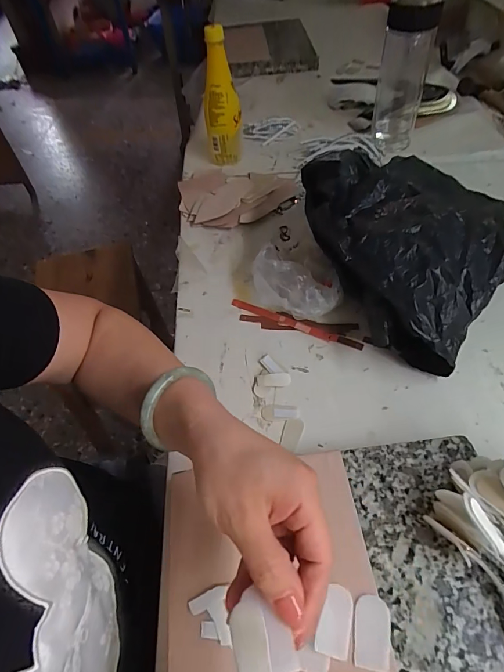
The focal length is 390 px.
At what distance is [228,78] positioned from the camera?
2.046ft

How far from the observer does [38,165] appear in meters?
2.32

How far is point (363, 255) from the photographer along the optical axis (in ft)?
1.30

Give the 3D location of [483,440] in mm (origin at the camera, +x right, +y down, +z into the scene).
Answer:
(234, 105, 389)

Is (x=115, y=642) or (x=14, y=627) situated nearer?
(x=14, y=627)

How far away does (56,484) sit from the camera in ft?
0.75

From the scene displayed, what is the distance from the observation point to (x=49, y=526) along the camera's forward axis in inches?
8.35

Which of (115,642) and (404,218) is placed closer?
(115,642)

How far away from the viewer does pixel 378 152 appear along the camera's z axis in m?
0.70

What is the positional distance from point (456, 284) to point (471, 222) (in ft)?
0.27

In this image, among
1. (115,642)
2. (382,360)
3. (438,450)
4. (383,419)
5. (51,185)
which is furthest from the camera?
(51,185)

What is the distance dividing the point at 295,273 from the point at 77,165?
7.123 feet

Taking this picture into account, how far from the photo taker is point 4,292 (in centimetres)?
30.9

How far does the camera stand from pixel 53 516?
21.7cm

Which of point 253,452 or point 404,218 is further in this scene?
point 404,218

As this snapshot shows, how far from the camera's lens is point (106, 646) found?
0.27m

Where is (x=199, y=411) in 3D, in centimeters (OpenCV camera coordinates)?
(-3.6, 5.2, 26.6)

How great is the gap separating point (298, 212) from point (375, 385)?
0.28 m

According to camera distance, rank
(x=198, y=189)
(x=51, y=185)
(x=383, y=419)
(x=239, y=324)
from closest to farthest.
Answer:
1. (x=383, y=419)
2. (x=239, y=324)
3. (x=198, y=189)
4. (x=51, y=185)

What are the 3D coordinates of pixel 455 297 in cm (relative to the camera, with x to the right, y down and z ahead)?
(20.2, -3.8, 38.3)

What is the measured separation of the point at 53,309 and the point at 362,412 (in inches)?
12.37

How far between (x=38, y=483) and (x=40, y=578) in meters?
0.05

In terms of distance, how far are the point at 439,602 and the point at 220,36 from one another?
724 millimetres
